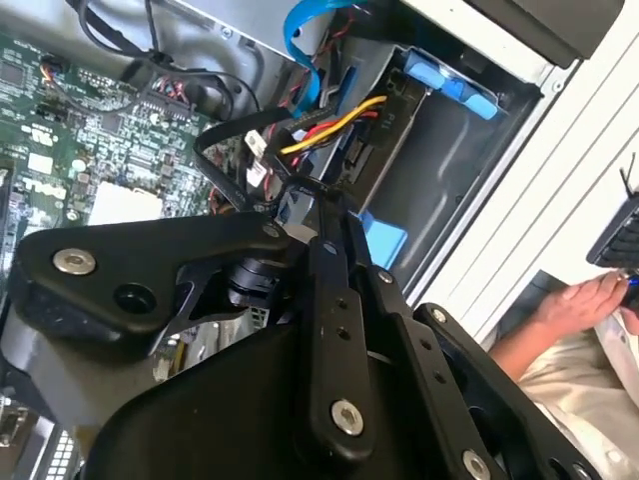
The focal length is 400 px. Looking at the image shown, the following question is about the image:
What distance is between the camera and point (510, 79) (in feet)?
0.569

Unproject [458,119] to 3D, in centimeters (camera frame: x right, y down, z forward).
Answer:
(7.9, -6.8, 22.3)

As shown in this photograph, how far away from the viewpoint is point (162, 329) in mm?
68

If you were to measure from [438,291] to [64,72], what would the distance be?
0.407 m

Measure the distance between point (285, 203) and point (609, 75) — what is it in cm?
38.2

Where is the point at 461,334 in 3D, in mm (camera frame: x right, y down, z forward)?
(40, 26, 109)

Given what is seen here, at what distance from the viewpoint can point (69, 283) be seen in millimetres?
65

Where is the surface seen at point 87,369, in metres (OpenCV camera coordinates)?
(-0.037, 0.021, 0.063)

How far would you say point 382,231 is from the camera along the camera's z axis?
201 mm

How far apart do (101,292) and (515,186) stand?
425 millimetres

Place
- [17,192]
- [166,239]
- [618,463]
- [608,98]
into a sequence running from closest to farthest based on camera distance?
1. [166,239]
2. [17,192]
3. [608,98]
4. [618,463]

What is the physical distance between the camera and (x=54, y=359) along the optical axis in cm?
6.4

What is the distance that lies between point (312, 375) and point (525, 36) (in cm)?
15.7

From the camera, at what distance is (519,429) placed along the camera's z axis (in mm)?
82

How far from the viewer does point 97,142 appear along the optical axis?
27.8 cm

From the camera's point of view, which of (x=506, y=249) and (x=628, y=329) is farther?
(x=628, y=329)

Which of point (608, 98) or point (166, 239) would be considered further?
point (608, 98)

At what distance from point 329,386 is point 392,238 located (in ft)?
0.473

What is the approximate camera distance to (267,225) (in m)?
0.111

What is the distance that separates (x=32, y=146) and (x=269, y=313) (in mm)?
257

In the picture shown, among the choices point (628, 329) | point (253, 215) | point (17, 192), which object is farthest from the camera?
point (628, 329)

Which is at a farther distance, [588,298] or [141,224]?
[588,298]

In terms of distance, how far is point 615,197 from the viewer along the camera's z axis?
59.5 centimetres
